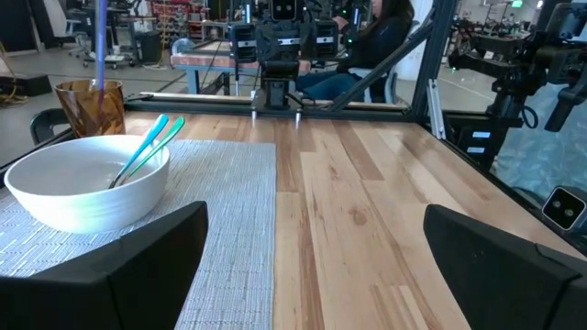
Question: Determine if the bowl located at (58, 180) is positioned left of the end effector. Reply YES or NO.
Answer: YES

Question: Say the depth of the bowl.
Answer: 36.7 cm

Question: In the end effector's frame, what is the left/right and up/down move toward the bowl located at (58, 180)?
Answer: left by 30.8 cm / down by 8.4 cm

